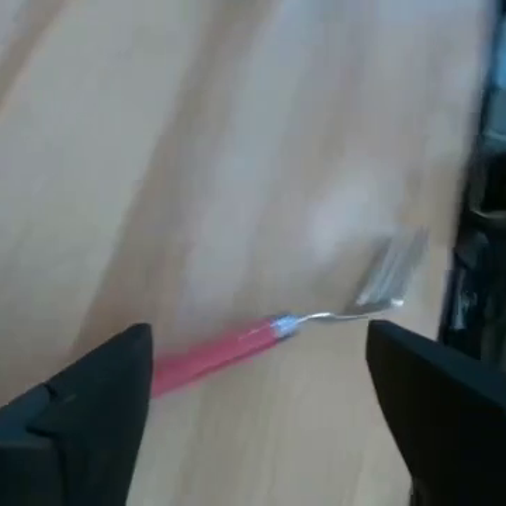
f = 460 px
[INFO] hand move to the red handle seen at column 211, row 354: 1 cm left; 3 cm down; 3 cm forward
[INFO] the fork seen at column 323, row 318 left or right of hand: right
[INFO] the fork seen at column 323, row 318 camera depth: 20 cm
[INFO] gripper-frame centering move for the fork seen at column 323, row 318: 4 cm right; 4 cm down
